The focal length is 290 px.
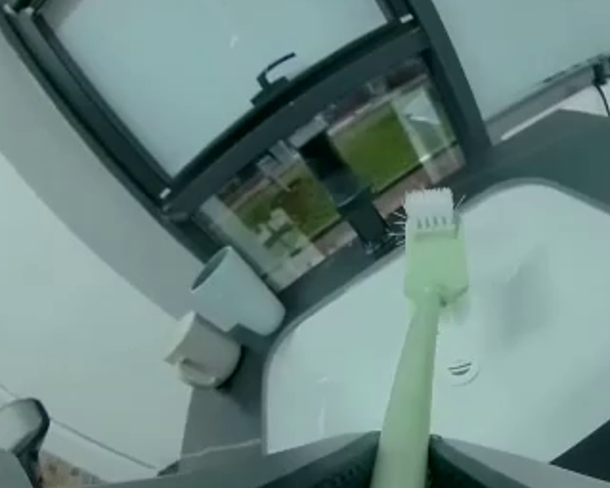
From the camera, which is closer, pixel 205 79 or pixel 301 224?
pixel 205 79

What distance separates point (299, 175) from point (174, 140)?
1.364ft

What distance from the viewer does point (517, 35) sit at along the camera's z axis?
2.607 ft

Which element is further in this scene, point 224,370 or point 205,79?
point 205,79

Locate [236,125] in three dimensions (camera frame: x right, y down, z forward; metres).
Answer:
(-0.213, -0.349, 0.879)

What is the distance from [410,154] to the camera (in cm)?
101.2

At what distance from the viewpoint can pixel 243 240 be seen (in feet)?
3.678

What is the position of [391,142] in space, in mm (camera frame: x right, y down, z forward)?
(291, -371, 994)

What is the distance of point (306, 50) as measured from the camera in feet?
2.756

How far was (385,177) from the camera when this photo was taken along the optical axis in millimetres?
1042

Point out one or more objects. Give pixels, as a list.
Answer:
- pale green cleaning brush [419, 303]
- white sink [599, 299]

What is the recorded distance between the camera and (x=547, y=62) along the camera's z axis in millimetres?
822

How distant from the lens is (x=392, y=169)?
3.385ft

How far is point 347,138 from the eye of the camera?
0.985m

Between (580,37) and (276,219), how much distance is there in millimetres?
1515

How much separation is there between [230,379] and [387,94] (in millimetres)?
948

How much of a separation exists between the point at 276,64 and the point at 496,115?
0.798 meters
